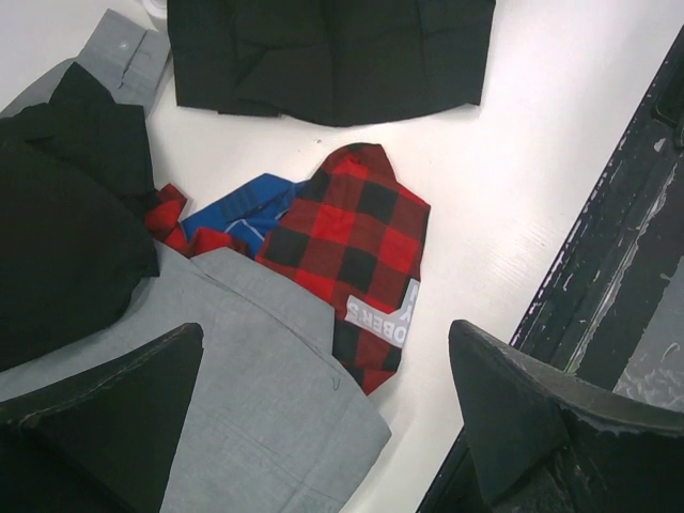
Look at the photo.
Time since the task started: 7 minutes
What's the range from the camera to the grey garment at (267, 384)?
about 353 mm
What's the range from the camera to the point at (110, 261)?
about 356 mm
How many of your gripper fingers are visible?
Two.
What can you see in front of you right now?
I see black, grey, blue and red-and-black checked pieces of fabric spread on a white surface, with two dark gripper fingers at the bottom of the view.
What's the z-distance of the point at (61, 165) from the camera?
about 373 mm
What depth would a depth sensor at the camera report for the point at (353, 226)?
about 411 mm
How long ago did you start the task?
I started the task 7 minutes ago.
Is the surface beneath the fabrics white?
Yes, it's white.
